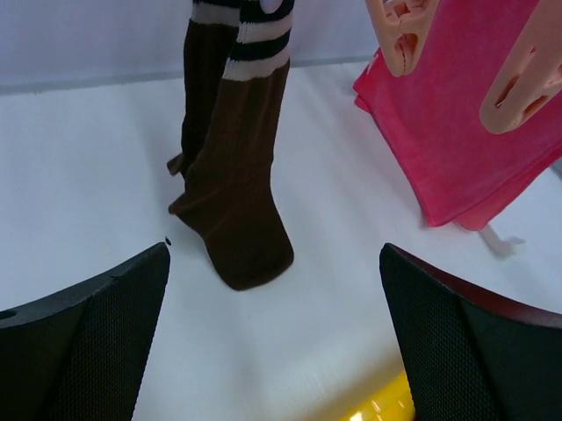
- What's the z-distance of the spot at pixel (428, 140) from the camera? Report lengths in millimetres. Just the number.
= 476
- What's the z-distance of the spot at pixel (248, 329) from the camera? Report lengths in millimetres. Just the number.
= 320
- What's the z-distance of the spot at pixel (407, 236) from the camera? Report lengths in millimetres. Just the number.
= 430
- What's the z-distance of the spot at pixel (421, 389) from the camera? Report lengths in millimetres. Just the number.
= 110
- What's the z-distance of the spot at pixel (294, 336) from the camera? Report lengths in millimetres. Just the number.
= 327
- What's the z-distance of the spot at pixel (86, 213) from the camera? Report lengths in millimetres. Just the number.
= 338
